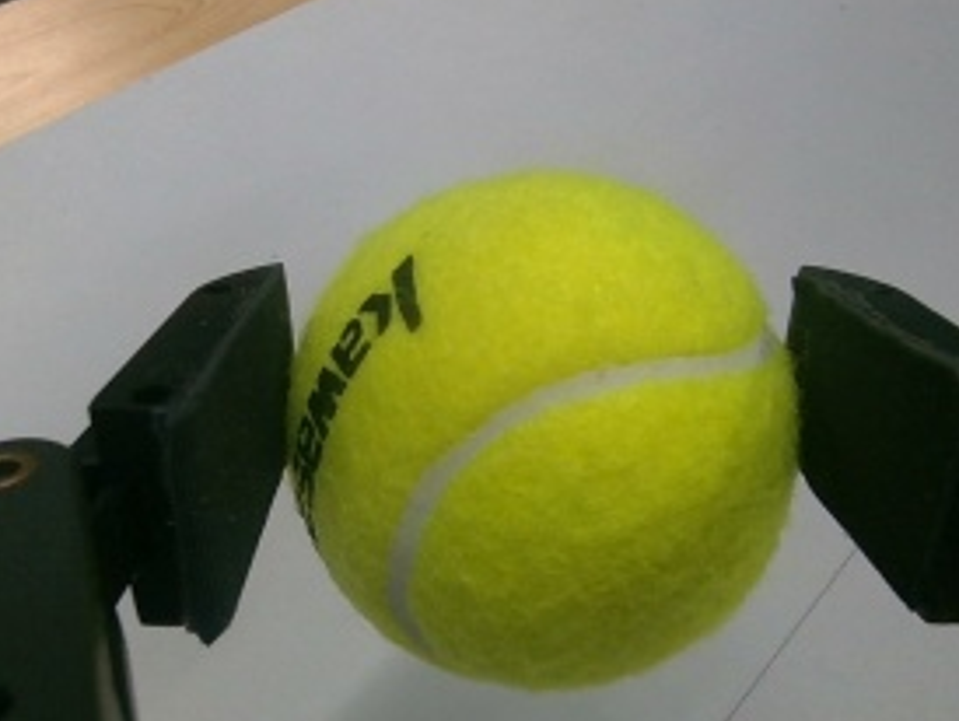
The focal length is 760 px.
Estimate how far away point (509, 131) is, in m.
0.30
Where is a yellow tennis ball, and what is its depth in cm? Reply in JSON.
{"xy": [544, 428], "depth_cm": 6.6}
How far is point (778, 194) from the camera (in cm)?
30.2
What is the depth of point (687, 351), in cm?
7.0
